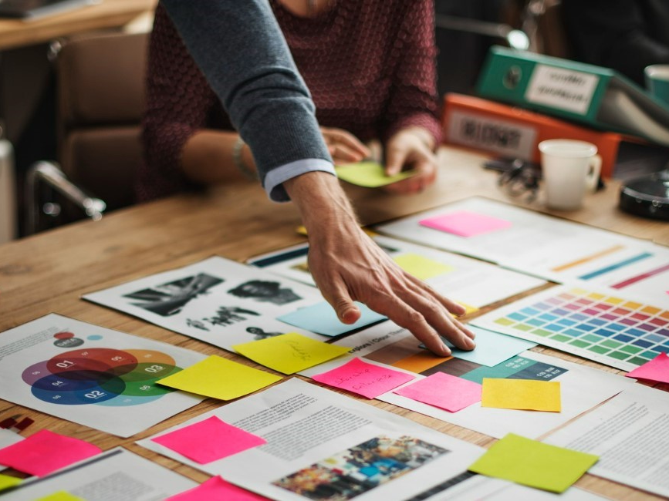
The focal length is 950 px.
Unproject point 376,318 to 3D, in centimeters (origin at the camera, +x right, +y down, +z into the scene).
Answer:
(5, 9, 121)

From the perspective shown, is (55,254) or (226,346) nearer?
(226,346)

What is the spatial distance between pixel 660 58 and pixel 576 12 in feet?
1.02

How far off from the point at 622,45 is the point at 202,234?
219 cm

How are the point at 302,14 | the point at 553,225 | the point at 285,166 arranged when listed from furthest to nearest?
the point at 302,14 → the point at 553,225 → the point at 285,166

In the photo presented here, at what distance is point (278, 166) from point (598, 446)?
0.55m

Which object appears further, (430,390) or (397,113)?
(397,113)

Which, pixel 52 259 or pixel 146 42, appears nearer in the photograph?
pixel 52 259

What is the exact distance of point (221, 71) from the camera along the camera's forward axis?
4.25 feet

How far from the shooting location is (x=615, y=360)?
1093 mm

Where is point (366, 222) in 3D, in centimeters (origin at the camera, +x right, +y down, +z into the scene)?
(5, -5, 159)

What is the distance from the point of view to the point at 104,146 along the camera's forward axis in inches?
87.2

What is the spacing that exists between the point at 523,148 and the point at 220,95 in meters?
0.85

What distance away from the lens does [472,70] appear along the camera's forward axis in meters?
3.95

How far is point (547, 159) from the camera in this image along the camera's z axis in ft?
5.42

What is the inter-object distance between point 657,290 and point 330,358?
1.65 ft

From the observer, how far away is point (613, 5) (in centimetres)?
321

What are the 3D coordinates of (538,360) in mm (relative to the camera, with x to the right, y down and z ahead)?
(231, 125, 1086)

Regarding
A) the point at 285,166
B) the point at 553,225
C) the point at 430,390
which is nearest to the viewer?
the point at 430,390

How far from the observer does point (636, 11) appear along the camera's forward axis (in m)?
3.27

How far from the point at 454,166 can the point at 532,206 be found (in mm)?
273

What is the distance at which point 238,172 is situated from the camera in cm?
167

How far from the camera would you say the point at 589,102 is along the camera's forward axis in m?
1.89
